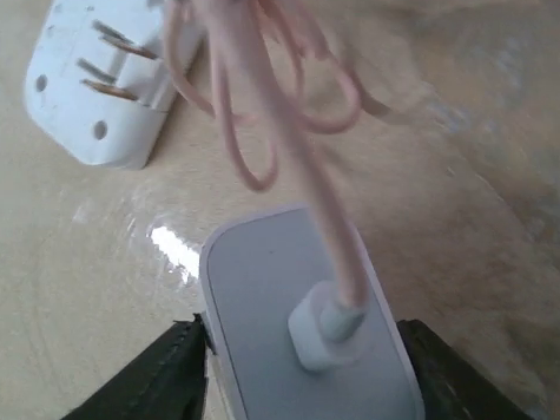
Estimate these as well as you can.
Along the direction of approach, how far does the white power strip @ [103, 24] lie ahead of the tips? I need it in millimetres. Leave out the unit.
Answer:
75
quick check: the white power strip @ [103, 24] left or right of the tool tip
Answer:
left
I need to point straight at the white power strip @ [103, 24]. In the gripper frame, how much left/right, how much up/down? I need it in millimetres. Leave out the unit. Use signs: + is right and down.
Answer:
[-60, -55]
